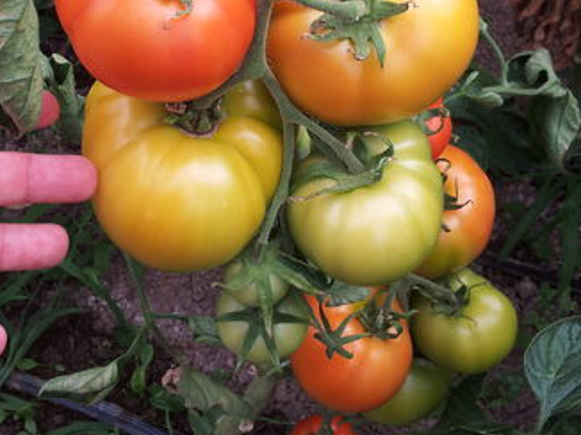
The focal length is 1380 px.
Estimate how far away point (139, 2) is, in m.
0.44
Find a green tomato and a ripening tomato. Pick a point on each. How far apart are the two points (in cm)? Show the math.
Green tomato: pixel (373, 214), depth ≈ 48.1 cm
Ripening tomato: pixel (403, 34), depth ≈ 47.2 cm
Offset across the image ≈ 6.3 cm
Depth offset = 48.1 - 47.2 = 0.9 cm
Total distance = sqrt(offset across the image^2 + depth offset^2) = sqrt(6.3^2 + 0.9^2) = 6.4 cm
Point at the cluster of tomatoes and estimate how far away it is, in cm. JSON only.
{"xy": [239, 138], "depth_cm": 49.7}
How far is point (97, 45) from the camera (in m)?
0.45
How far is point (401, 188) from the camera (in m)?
0.49
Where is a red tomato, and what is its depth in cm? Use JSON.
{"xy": [141, 9], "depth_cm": 44.2}
